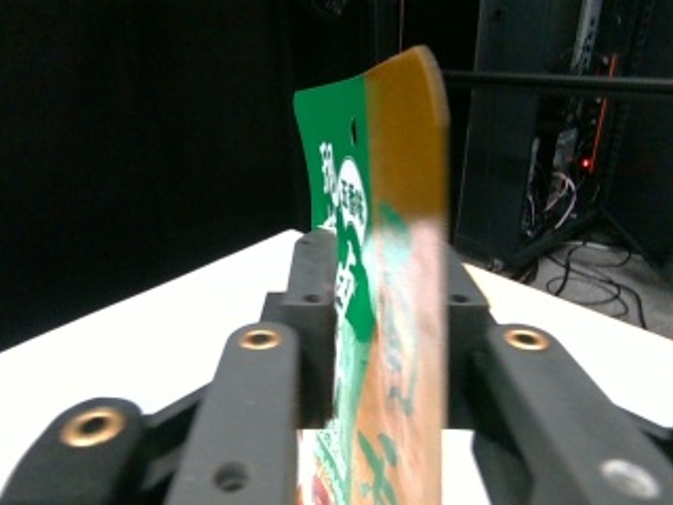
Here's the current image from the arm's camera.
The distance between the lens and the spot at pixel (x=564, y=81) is 967 mm.
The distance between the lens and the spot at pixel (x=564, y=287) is 1655 mm.
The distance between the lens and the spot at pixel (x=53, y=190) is 923 mm.
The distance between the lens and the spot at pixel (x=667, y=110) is 1449 mm.
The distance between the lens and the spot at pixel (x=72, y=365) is 399 mm.
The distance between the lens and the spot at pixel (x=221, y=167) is 1169 mm.
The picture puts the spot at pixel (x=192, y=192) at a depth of 1132 mm.
